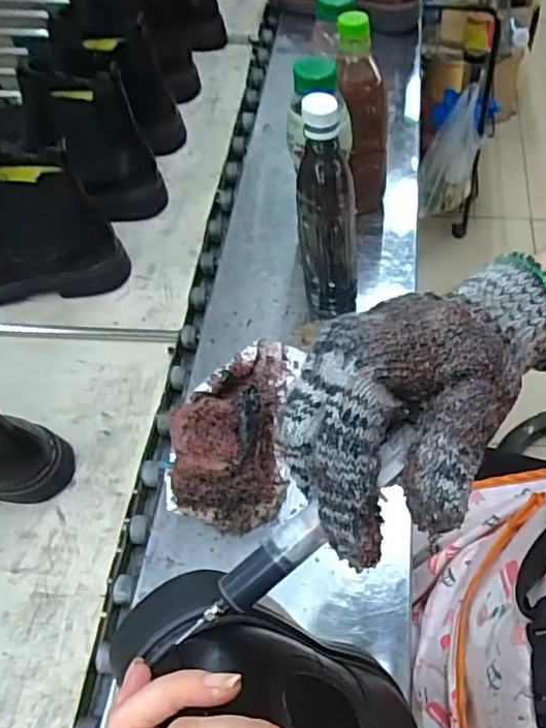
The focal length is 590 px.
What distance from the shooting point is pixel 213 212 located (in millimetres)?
828

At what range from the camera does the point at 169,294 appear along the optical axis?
74.1 cm

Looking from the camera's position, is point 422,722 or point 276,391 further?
point 276,391

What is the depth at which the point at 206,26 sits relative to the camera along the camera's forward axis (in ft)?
3.403

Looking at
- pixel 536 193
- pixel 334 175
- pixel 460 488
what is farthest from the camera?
pixel 536 193

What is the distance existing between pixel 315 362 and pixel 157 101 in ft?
2.358

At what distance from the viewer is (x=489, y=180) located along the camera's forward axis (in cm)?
174.2

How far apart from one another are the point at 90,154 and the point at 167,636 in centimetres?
64.0

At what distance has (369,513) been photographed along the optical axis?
22.4 centimetres

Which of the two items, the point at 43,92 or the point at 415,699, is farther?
the point at 43,92

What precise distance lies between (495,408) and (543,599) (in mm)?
156

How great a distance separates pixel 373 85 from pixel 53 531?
0.539 metres

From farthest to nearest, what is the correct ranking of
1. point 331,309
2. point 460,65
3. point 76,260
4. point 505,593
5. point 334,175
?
point 460,65, point 76,260, point 331,309, point 334,175, point 505,593

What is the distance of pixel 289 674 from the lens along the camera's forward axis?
0.851 feet

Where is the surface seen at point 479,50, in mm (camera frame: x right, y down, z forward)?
(481, -704, 1383)

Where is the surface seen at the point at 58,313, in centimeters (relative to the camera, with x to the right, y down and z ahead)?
(-23.7, -5.0, 74.8)

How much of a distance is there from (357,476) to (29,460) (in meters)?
0.414

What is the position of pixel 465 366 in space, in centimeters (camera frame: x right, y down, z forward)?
(8.0, 0.2, 23.4)

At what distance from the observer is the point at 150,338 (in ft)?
2.316

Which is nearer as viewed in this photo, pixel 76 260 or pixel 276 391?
pixel 276 391

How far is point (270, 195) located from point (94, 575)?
0.491 m

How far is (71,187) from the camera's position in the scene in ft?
2.261

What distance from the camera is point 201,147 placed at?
2.962 feet
